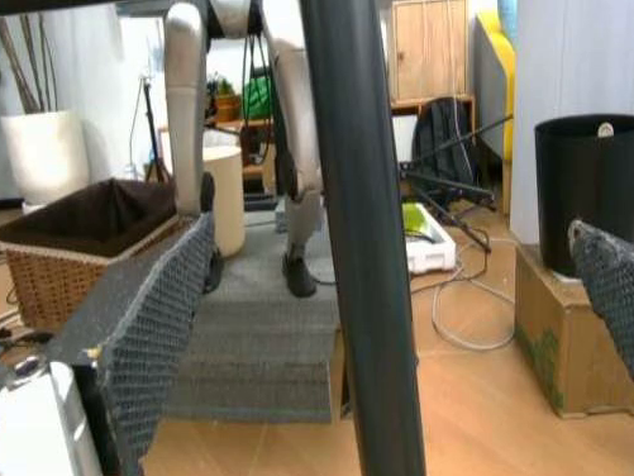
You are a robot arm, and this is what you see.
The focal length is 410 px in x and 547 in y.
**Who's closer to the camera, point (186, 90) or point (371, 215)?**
point (371, 215)

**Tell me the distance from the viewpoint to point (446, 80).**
~6.8 feet

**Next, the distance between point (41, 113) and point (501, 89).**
~8.6 feet

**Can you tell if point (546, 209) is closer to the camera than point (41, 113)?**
yes

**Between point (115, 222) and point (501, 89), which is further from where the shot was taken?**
point (501, 89)

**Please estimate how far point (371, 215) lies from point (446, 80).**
~6.6 feet

